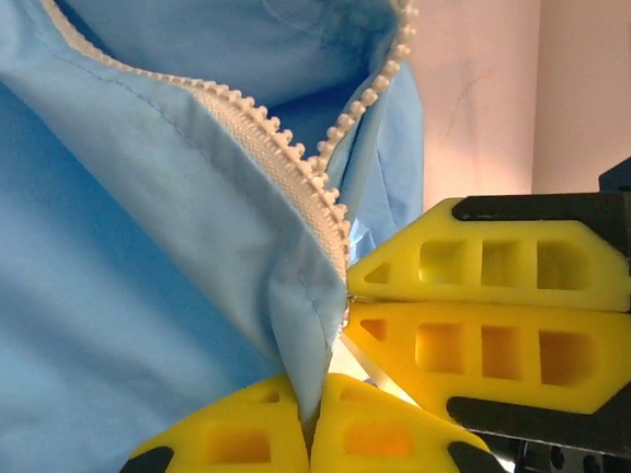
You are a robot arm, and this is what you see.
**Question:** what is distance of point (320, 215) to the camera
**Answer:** Maybe 8.4 cm.

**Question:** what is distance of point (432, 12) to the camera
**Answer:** Maybe 40.9 cm.

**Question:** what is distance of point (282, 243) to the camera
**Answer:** Maybe 8.6 cm.

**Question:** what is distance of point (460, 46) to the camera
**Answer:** Maybe 46.1 cm.

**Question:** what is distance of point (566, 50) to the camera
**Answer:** Maybe 68.9 cm.

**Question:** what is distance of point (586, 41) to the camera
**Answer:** Maybe 67.5 cm.

